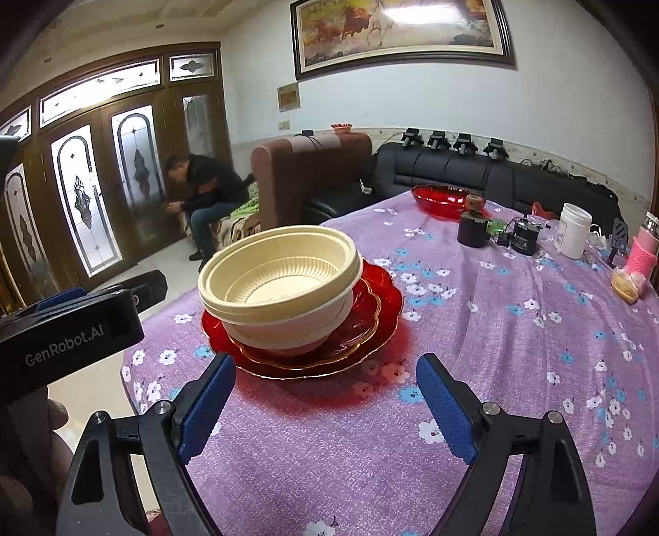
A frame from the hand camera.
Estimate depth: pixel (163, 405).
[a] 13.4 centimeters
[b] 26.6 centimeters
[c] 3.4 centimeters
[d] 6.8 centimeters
d
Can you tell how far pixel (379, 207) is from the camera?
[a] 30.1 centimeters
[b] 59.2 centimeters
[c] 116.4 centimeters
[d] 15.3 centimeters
b
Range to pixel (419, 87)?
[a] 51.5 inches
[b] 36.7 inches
a
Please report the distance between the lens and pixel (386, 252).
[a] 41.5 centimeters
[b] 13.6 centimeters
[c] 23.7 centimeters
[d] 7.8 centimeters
a
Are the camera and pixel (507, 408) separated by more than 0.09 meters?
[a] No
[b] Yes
b
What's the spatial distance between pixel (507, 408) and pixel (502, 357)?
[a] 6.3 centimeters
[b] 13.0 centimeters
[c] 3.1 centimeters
a
